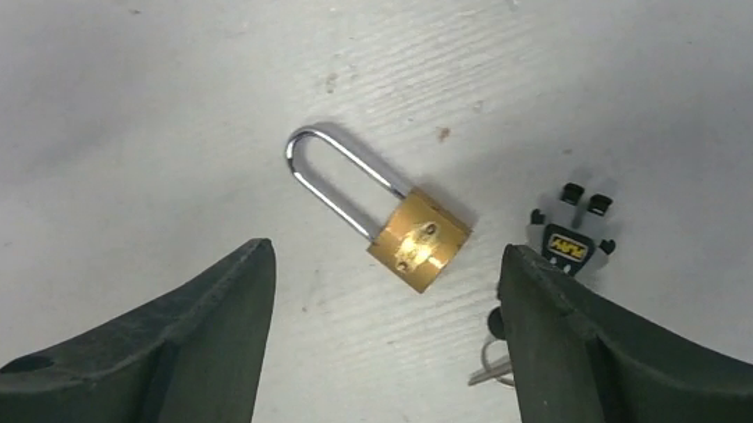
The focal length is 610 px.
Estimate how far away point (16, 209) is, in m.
0.271
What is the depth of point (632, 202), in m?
0.204
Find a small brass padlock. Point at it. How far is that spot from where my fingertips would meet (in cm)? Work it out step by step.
Where the fingertips would meet: at (385, 254), depth ≈ 14.9 cm
Small brass padlock: at (416, 244), depth ≈ 21.3 cm
Ahead = object depth − fingertip depth = 21.3 − 14.9 = 6.4 cm
Right of the fingertips ≈ 1.0 cm
Down from the fingertips ≈ 0.4 cm
Distance = √(ahead² + right² + down²) = √(6.4² + 1.0² + 0.4²) = 6.5 cm
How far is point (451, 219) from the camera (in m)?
0.211
